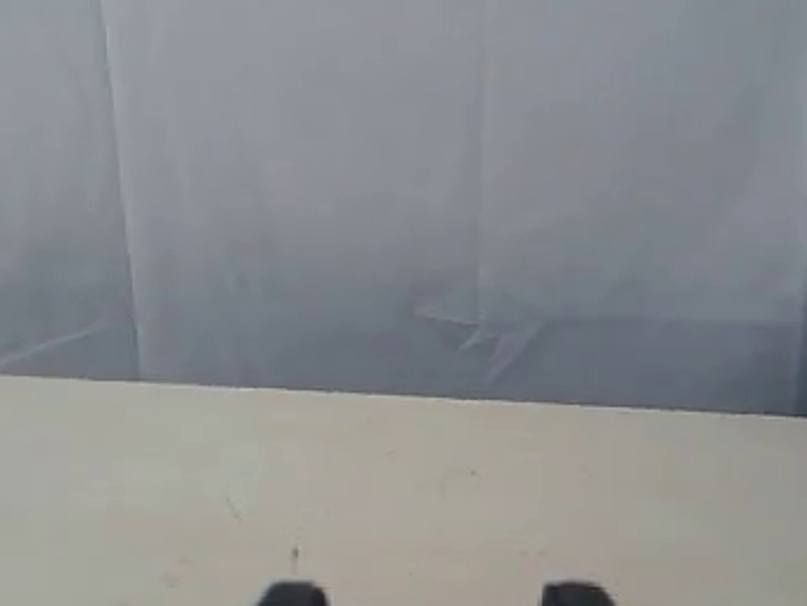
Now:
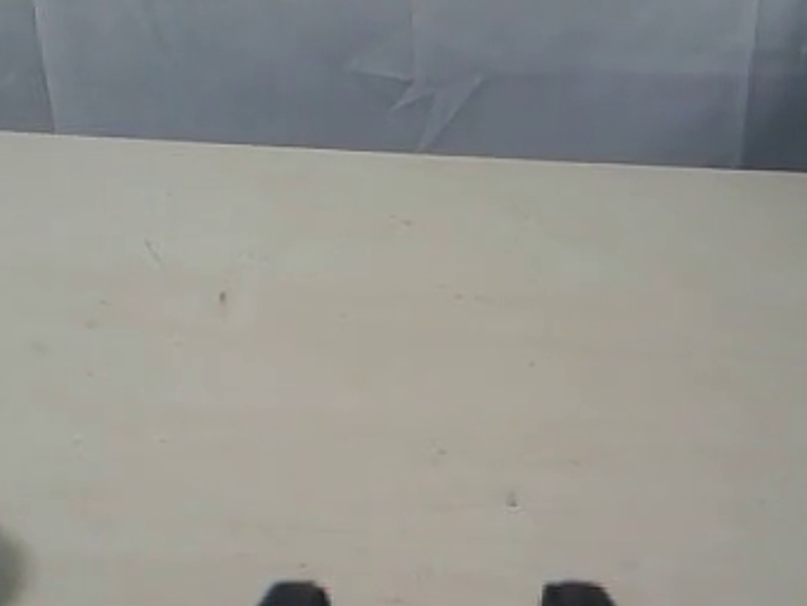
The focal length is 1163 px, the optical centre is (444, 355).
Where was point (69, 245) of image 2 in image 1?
[151, 496]
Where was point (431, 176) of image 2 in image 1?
[494, 424]
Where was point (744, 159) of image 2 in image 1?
[798, 407]
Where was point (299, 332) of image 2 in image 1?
[366, 590]
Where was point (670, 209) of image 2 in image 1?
[727, 460]
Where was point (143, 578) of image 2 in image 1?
out of view
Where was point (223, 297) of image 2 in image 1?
[295, 551]
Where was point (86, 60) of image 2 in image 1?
[172, 306]
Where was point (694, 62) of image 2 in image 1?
[747, 310]
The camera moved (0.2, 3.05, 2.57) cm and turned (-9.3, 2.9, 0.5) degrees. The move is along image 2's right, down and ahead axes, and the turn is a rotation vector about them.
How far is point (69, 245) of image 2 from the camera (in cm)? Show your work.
Match in image 1: (151, 496)
Lens distortion: small
Corrected for the turn = (151, 496) rotated by (9.3, -2.9, -0.5) degrees = (90, 310)
Disparity in y = 310 - 245 = 65 px
Pixels from centre = 310 - 355 = -45 px
Depth = (focal length * move down - pixels from centre * move ahead) / disparity = (1163 * 3.05 - (-45) * 2.57) / 65 = (3547.15 - (-115.65)) / 65 = 3662.8 / 65 = 56.4 cm
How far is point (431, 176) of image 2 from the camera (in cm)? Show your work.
Match in image 1: (494, 424)
Lens distortion: small
Corrected for the turn = (494, 424) rotated by (9.3, -2.9, -0.5) degrees = (435, 235)
Disparity in y = 235 - 176 = 59 px
Pixels from centre = 235 - 355 = -120 px
Depth = (focal length * move down - pixels from centre * move ahead) / disparity = (1163 * 3.05 - (-120) * 2.57) / 59 = (3547.15 - (-308.4)) / 59 = 3855.55 / 59 = 65.3 cm
